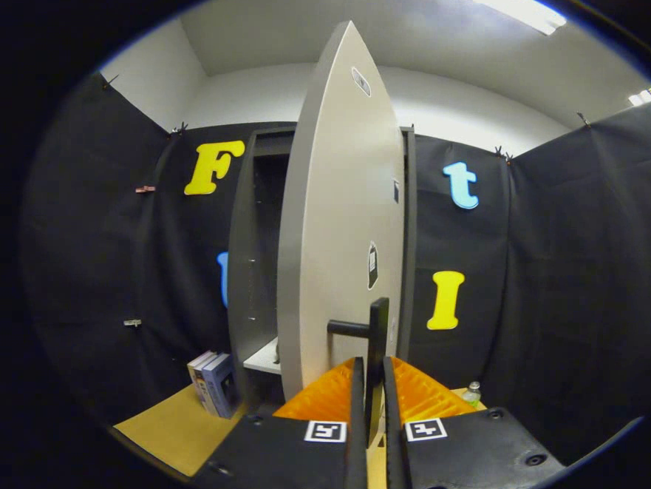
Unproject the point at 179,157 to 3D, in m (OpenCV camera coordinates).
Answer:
(-0.715, -0.470, 0.931)

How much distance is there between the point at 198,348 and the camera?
83.8cm

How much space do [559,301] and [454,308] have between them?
505 millimetres

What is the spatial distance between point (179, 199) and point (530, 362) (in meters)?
1.756

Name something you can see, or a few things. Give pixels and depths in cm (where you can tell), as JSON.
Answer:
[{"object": "cabinet", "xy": [256, 260], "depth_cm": 57.0}, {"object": "handle", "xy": [377, 342]}, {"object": "door", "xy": [337, 223]}]

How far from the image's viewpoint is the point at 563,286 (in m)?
0.594

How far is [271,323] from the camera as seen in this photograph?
0.662 metres

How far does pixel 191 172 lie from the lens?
91.6 cm

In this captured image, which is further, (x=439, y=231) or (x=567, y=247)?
(x=439, y=231)

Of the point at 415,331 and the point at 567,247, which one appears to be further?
the point at 415,331

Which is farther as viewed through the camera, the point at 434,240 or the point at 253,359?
the point at 434,240

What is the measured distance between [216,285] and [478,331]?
122.4cm

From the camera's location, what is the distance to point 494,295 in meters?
0.971

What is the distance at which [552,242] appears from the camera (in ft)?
2.280

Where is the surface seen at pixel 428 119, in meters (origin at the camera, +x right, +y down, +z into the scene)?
(0.541, -0.829, 1.113)

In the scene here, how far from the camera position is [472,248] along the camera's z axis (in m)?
1.006

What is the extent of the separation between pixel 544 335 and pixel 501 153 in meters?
1.174

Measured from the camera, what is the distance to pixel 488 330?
3.132ft
